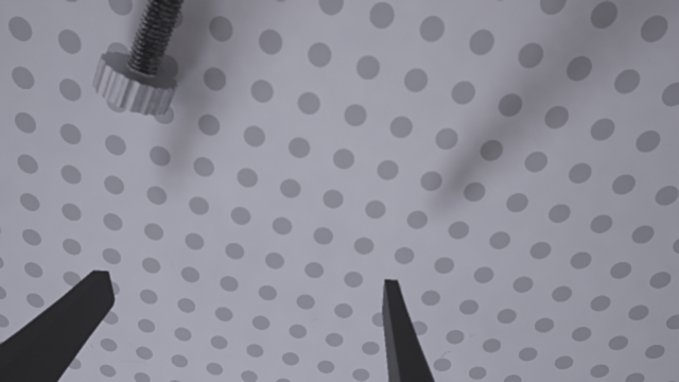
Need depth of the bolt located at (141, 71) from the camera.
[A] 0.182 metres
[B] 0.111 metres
B
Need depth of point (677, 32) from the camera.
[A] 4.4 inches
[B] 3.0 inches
A
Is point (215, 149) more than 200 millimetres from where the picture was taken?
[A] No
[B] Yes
A
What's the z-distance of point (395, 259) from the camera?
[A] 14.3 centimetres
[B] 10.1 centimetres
A
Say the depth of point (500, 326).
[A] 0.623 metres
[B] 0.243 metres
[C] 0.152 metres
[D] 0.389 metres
C
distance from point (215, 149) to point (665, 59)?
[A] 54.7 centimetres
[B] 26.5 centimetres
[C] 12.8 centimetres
C
